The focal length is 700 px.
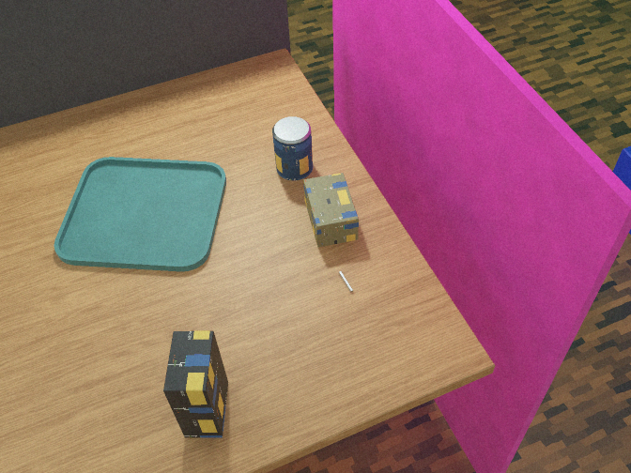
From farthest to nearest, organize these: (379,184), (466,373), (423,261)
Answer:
(379,184) → (423,261) → (466,373)

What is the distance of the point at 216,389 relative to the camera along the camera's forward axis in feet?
3.344

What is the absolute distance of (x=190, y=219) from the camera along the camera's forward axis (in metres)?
1.337

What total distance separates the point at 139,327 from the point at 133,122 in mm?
517

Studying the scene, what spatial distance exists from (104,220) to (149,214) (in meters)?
0.085

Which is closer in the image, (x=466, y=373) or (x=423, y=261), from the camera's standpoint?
(x=466, y=373)

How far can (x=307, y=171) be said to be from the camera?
138.3cm

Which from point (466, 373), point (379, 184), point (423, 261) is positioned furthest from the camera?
point (379, 184)

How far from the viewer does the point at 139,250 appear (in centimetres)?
129.5

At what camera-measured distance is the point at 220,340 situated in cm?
117.5

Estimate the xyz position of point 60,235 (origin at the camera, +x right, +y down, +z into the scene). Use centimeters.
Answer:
(-47.0, -0.3, 130.6)

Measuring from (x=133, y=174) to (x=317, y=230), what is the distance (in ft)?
1.378

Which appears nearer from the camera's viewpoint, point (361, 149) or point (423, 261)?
point (423, 261)

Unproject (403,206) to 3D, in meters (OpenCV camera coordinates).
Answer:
(0.209, -0.070, 1.655)

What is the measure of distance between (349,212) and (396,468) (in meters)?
0.872

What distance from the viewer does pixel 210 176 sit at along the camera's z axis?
1403mm

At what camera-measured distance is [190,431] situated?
1051mm

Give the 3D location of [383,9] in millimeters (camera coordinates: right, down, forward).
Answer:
(136, -452, 1389)

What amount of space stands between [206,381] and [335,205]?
447 millimetres

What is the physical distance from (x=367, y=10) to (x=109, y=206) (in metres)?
0.665

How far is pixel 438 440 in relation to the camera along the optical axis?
1.861 m

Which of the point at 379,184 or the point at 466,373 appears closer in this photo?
the point at 466,373

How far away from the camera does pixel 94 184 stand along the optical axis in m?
1.400
